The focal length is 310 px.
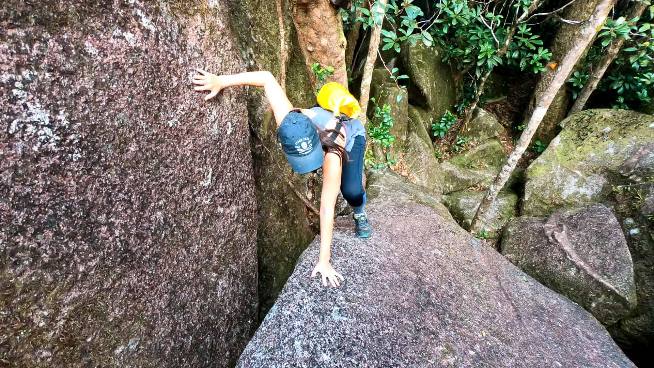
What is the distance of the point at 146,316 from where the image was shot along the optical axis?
1.95m

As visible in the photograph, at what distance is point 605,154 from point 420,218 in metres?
4.30

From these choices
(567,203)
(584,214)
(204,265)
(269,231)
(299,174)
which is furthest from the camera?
(567,203)

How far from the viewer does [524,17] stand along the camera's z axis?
18.6 ft

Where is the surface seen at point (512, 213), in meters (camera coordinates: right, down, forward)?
(3.85, 0.62, 6.41)

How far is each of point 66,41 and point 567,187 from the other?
7.36 metres

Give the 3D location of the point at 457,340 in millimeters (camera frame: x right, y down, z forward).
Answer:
(1058, 1274, 2516)

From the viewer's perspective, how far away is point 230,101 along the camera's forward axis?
2539 mm

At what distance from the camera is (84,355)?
1.68 meters

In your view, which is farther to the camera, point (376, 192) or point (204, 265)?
point (376, 192)

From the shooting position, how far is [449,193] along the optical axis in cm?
714

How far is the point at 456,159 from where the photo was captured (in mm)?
7723

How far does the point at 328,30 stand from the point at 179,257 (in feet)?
10.4

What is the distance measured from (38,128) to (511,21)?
9.72m

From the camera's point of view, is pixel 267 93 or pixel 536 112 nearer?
pixel 267 93

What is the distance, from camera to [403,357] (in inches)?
85.9

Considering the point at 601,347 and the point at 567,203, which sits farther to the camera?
the point at 567,203

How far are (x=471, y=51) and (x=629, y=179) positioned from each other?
3901 millimetres

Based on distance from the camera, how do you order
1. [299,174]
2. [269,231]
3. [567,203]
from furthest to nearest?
[567,203] > [299,174] > [269,231]

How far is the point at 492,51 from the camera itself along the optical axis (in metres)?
6.51

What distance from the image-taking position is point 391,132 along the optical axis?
6504 millimetres

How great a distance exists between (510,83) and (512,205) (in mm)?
4110

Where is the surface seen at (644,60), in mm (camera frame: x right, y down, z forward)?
(6223, -2415, 6074)
